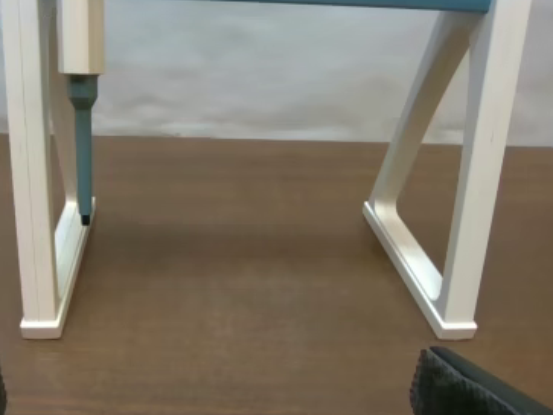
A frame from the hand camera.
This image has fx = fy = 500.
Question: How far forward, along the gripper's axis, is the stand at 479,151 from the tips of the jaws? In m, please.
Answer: 0.199 m from the fingertips.

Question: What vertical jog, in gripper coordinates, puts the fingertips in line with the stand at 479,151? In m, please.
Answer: The TCP, moving up or down in the end effector's frame to center on the stand at 479,151, needs to go 0.038 m down.

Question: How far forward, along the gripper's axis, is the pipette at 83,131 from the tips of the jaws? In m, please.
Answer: 0.307 m from the fingertips.

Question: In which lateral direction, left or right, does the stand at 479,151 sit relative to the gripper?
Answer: From what I can see, right.

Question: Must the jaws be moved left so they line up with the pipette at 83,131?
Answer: yes

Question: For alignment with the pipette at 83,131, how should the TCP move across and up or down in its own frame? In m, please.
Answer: It's 0.107 m to the left and 0.068 m down.

